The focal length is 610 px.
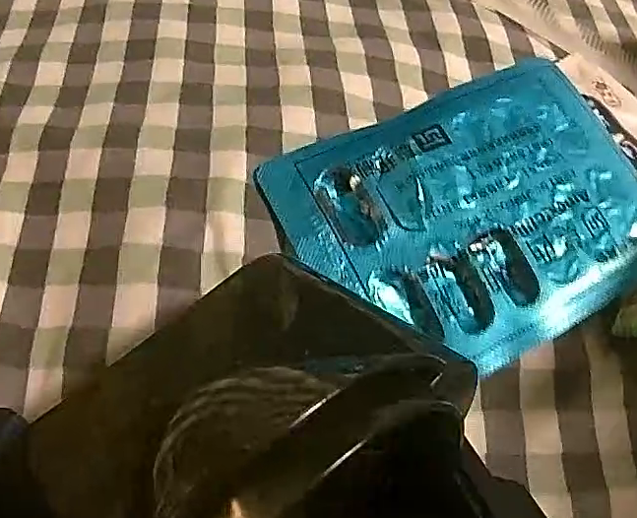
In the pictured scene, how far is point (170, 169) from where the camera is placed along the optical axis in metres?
0.139

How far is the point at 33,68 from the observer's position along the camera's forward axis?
15.4cm

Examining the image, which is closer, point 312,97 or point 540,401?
point 540,401

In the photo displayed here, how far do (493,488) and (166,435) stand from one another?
5.0 cm

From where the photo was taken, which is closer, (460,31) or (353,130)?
(353,130)

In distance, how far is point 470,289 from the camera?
124 mm

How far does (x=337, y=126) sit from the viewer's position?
154mm

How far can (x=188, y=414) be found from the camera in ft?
0.259

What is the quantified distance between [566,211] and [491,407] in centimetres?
4.9

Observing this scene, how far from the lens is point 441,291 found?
0.407ft

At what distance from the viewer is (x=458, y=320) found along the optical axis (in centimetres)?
12.2

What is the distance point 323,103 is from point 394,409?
99mm

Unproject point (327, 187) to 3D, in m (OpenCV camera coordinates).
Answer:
(0.002, -0.016, 0.135)

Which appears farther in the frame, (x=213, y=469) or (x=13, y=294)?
(x=13, y=294)

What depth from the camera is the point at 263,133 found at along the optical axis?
0.149 m

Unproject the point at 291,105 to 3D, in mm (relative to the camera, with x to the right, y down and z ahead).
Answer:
(-6, -40, 156)

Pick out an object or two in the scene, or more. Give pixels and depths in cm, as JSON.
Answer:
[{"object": "grey-and-white checked bedspread", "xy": [162, 59], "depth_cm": 16.0}, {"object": "crinkled teal foil blister pack", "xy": [468, 226], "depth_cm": 13.0}]

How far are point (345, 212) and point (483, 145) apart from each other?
39 millimetres
